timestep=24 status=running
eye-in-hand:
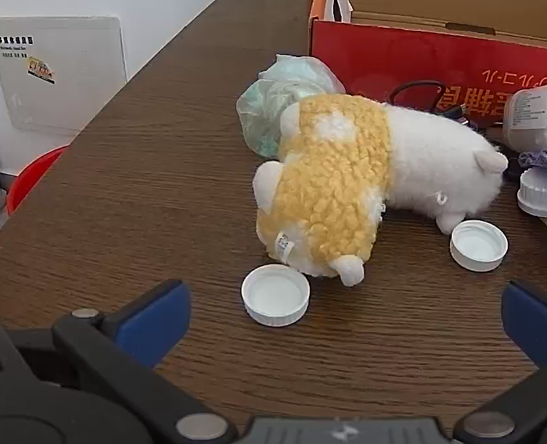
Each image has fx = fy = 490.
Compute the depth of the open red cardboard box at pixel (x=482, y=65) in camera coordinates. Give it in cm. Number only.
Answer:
29.7
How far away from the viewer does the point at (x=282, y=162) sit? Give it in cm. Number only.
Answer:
23.4
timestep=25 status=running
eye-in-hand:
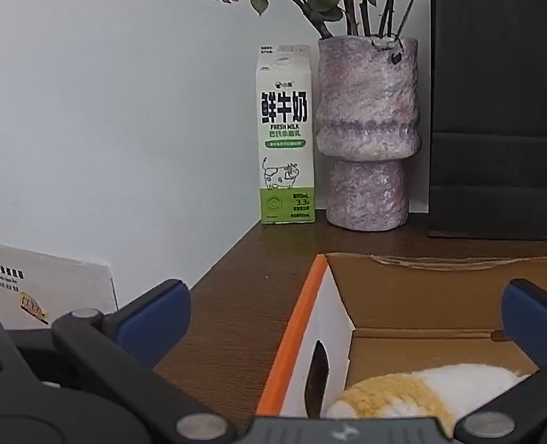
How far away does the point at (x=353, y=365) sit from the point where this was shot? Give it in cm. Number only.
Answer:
34.8
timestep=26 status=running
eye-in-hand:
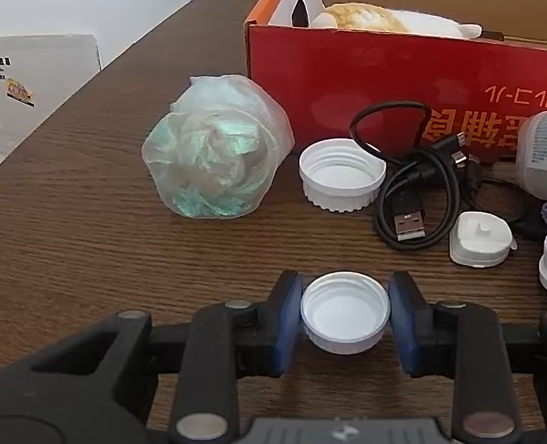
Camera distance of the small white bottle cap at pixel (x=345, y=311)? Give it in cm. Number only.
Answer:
13.9
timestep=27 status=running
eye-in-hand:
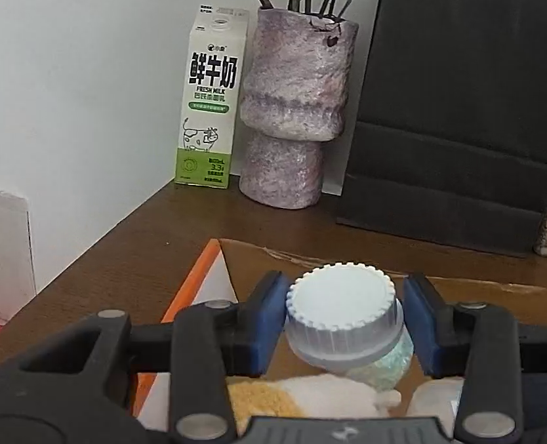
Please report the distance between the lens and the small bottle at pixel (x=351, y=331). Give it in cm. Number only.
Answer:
12.6
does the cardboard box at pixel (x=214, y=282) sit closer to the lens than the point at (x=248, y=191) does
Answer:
Yep
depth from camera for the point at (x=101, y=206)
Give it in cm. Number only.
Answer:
84.2
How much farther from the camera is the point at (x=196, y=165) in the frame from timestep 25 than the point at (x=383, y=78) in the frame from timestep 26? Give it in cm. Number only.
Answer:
57.9
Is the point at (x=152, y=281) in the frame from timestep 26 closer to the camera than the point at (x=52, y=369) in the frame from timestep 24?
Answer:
Nope
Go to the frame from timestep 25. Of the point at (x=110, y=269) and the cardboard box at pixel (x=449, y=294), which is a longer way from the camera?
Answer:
point at (x=110, y=269)
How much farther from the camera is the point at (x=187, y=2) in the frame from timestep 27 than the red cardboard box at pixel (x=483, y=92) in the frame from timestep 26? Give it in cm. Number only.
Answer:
45.3
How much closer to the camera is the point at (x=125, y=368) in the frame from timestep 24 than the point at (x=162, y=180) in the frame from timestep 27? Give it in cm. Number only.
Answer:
71.2
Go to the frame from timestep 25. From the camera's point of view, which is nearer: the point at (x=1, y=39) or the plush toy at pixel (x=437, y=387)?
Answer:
plush toy at pixel (x=437, y=387)
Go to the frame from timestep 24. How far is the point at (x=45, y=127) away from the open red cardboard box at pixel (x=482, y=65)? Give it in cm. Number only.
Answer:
123.9
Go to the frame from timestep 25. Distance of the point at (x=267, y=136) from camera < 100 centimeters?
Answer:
Yep
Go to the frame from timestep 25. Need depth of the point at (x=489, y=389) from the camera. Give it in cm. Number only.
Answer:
23.7
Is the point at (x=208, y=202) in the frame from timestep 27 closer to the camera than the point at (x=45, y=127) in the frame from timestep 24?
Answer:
Yep
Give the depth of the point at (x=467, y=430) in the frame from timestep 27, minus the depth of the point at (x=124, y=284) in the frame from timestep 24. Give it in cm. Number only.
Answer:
-18.1
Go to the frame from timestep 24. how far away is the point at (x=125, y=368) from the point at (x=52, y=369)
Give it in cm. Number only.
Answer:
2.6
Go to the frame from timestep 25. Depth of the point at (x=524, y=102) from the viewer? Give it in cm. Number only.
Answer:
51.7
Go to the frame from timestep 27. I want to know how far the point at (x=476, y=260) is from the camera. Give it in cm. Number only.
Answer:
56.9
